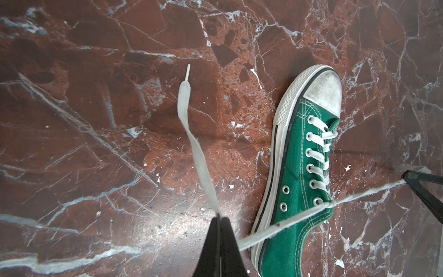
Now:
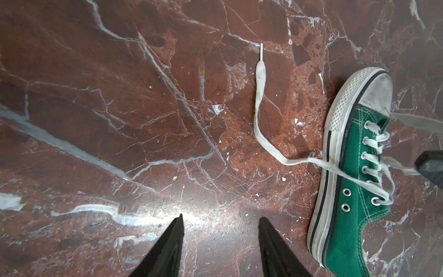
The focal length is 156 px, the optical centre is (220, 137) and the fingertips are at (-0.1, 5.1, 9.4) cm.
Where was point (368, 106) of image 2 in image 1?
[311, 100]
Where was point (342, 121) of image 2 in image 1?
[287, 114]
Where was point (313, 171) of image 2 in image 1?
[266, 170]
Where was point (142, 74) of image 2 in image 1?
[33, 116]
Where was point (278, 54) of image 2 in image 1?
[196, 59]
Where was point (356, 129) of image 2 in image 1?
[299, 123]
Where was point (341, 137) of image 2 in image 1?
[285, 132]
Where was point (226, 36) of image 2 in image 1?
[128, 54]
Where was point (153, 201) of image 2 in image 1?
[78, 242]
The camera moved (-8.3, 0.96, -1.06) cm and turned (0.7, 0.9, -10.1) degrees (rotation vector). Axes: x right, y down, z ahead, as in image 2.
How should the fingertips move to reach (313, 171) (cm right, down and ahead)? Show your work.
Same point in image 1: (266, 170)
Lens distortion: small
Corrected for the turn = (266, 170) rotated by (-0.7, -0.9, 10.1) degrees = (257, 179)
Shift in x = 257 - 313 = -56 px
Pixels from centre = 257 - 220 = 37 px
Depth = (focal length × move right - pixels from centre × move ahead) / shift = (156 × (-8.3) - 37 × (-1.06)) / (-56) = (-1294.8 - (-39.22)) / (-56) = -1255.58 / (-56) = 22.4 cm
Right of the camera ≈ 13.5 cm
Down from the camera ≈ 4.5 cm
Offset = (right, down, depth) - fingertips = (13.5, 4.5, 22.4) - (-0.1, 5.1, 9.4) = (13.6, -0.6, 13.0) cm
Would closing now pinch that exact spot? no
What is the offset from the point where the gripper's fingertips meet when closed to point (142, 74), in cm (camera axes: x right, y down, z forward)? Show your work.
Same point in image 1: (33, 116)
Lens distortion: small
Corrected for the turn = (33, 116) rotated by (-0.7, -0.9, 10.1) degrees = (34, 84)
Shift in x = 34 - 142 = -108 px
Pixels from centre = 34 - 220 = -186 px
Depth = (focal length × move right - pixels from centre × move ahead) / shift = (156 × (-8.3) - (-186) × (-1.06)) / (-108) = (-1294.8 - 197.16) / (-108) = -1491.96 / (-108) = 13.8 cm
Right of the camera ≈ -7.0 cm
Down from the camera ≈ -5.2 cm
Offset = (right, down, depth) - fingertips = (-7.0, -5.2, 13.8) - (-0.1, 5.1, 9.4) = (-6.9, -10.3, 4.4) cm
Would closing now pinch that exact spot? no
